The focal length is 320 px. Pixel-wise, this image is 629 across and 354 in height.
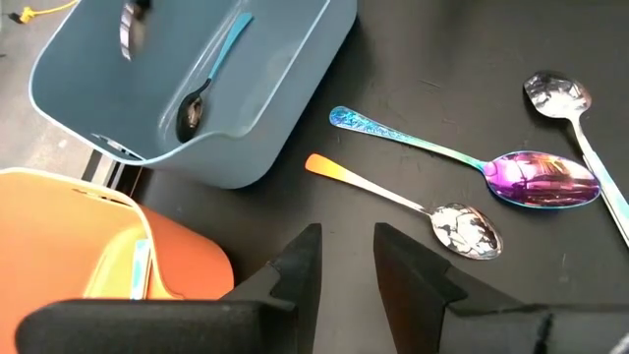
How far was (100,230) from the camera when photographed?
0.984 feet

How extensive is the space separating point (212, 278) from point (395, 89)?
223 mm

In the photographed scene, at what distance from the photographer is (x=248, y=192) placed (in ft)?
0.99

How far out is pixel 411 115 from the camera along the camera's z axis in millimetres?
280

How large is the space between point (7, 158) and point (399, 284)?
250.9cm

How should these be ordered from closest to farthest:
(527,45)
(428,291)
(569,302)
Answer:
(428,291)
(569,302)
(527,45)

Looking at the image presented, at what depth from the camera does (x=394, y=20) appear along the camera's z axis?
1.040ft

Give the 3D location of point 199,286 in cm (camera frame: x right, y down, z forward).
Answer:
(-7.8, 7.0, 20.9)

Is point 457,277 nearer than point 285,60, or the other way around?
point 457,277

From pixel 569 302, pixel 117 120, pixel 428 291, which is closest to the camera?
pixel 428 291

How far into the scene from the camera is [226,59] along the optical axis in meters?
0.36

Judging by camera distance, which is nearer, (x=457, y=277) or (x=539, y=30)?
(x=457, y=277)

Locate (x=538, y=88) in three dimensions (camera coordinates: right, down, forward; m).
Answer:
(0.179, -0.075, 0.255)

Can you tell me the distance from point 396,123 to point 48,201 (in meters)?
0.29

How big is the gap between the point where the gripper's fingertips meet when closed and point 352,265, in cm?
15.4

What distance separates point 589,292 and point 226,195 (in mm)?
291

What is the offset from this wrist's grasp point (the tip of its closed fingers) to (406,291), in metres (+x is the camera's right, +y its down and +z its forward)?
(0.011, 0.008, -0.034)

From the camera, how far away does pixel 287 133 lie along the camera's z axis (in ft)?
0.93

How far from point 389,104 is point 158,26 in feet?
0.86

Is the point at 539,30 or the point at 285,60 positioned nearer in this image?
the point at 539,30

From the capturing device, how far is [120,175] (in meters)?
0.34

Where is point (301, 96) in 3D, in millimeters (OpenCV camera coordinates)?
(-14, -72, 275)

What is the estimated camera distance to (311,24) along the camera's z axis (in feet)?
1.12

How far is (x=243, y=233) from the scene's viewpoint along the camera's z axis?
290 mm

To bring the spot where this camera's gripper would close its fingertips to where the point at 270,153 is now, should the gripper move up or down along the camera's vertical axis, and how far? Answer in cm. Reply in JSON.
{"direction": "up", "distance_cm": 4.2}

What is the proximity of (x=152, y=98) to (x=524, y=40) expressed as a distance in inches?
14.56

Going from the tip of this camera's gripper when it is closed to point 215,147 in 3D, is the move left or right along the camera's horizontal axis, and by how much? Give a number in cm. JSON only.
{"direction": "left", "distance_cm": 7.9}
